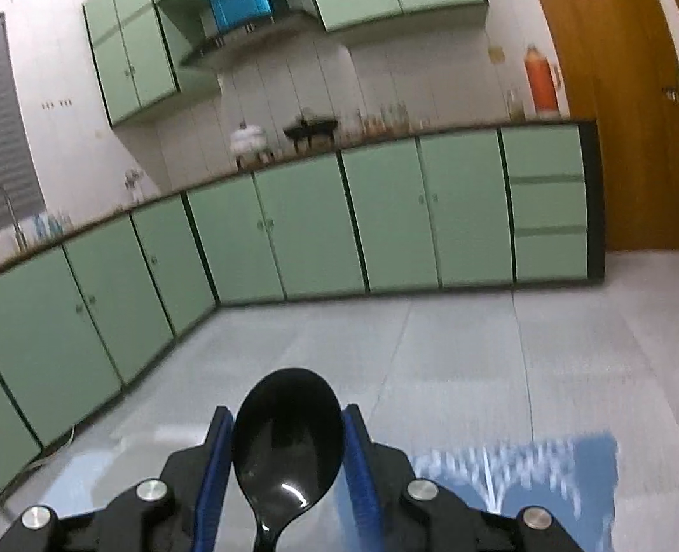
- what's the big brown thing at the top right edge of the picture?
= it's a brown wooden door.
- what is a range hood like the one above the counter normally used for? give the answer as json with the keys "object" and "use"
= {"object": "range hood", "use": "sucking up smoke, steam and smells from cooking"}
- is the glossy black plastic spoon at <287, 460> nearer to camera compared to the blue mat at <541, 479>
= Yes.
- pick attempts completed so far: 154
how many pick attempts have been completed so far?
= 154 pick attempts
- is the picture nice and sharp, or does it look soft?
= it looks rather soft and grainy, with the background a bit blurry.
